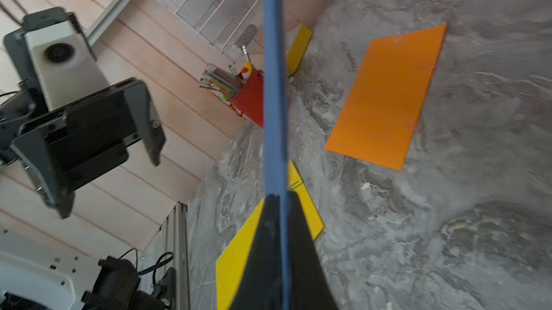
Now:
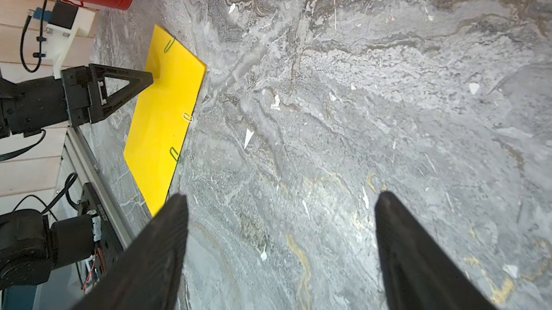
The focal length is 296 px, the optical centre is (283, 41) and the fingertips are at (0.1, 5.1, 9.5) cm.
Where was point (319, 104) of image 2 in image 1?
out of view
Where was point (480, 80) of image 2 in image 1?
out of view
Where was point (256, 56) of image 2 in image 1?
[378, 247]
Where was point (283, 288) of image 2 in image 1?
out of view
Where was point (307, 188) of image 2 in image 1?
out of view
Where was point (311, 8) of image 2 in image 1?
[448, 233]
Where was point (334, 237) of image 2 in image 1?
out of view
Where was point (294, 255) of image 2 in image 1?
out of view
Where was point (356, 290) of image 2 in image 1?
out of view
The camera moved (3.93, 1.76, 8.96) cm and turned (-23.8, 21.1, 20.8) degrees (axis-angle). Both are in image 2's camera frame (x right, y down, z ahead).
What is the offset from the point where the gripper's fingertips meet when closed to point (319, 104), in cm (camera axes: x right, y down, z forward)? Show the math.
In image 1: out of view, so can't triangulate
Estimated depth: about 24.4 cm
Right of the camera: about 2.9 cm
Down from the camera: about 4.8 cm
Offset = (right, down, depth) - fingertips = (2.9, 4.8, 24.4) - (0.1, 5.1, 9.5) = (2.8, -0.3, 14.9) cm
Would closing now pinch that exact spot? no
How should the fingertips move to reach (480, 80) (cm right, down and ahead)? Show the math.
In image 1: out of view, so can't triangulate
Estimated depth: about 17.1 cm
Right of the camera: about 11.4 cm
Down from the camera: about 2.1 cm
Offset = (right, down, depth) - fingertips = (11.4, 2.1, 17.1) - (0.1, 5.1, 9.5) = (11.3, -3.0, 7.6) cm
Would closing now pinch that exact spot? no
